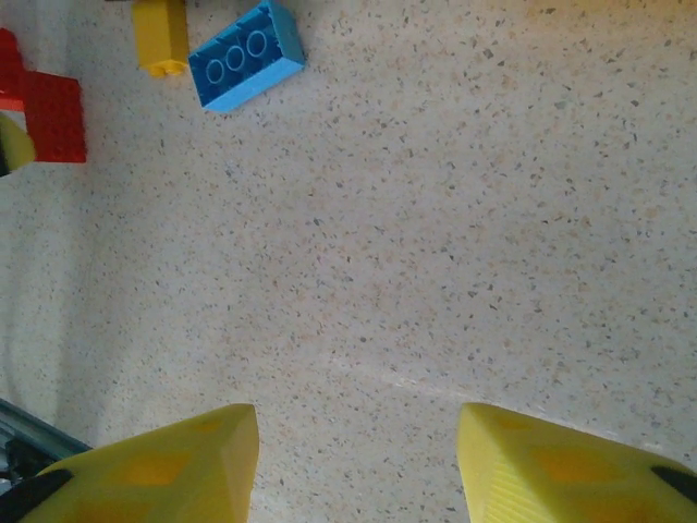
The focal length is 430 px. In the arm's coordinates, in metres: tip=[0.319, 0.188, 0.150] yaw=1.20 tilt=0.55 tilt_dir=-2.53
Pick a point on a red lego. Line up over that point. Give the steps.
Red lego: at (48, 114)
Where the gripper would land: (480, 292)
Gap right in the image: about -0.312 m
Gap up in the image: about 0.112 m
Image right, in the arm's axes = (cos(yaw), sin(yaw)) = (cos(1.20), sin(1.20)) = (0.362, 0.932)
Image up, in the arm's axes = (-sin(yaw), cos(yaw)) = (-0.932, 0.362)
Move = gap right * image right + gap up * image up = -0.312 * (0.362, 0.932) + 0.112 * (-0.932, 0.362) = (-0.217, -0.250) m
Target = tip + move = (0.319, 0.188) + (-0.217, -0.250) = (0.102, -0.062) m
Distance to move = sqrt((-0.217)^2 + (-0.250)^2) = 0.331 m
Lined up to begin with (within 0.02 m)? 0.331 >= 0.02, so no
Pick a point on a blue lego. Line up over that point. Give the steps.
Blue lego: at (246, 55)
Where the gripper would land: (480, 292)
Gap right in the image: about -0.121 m
Gap up in the image: about 0.124 m
Image right, in the arm's axes = (cos(yaw), sin(yaw)) = (cos(1.20), sin(1.20)) = (0.362, 0.932)
Image up, in the arm's axes = (-sin(yaw), cos(yaw)) = (-0.932, 0.362)
Move = gap right * image right + gap up * image up = -0.121 * (0.362, 0.932) + 0.124 * (-0.932, 0.362) = (-0.159, -0.068) m
Target = tip + move = (0.319, 0.188) + (-0.159, -0.068) = (0.160, 0.120) m
Distance to move = sqrt((-0.159)^2 + (-0.068)^2) = 0.173 m
Lined up to begin with (within 0.02 m)? 0.173 >= 0.02, so no
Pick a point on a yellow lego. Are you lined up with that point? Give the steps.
Yellow lego: at (160, 33)
Where the gripper would land: (480, 292)
Gap right in the image: about -0.194 m
Gap up in the image: about 0.150 m
Image right, in the arm's axes = (cos(yaw), sin(yaw)) = (cos(1.20), sin(1.20)) = (0.362, 0.932)
Image up, in the arm's axes = (-sin(yaw), cos(yaw)) = (-0.932, 0.362)
Move = gap right * image right + gap up * image up = -0.194 * (0.362, 0.932) + 0.150 * (-0.932, 0.362) = (-0.210, -0.127) m
Target = tip + move = (0.319, 0.188) + (-0.210, -0.127) = (0.109, 0.061) m
Distance to move = sqrt((-0.210)^2 + (-0.127)^2) = 0.245 m
Lined up (within 0.02 m)? 0.245 >= 0.02, so no
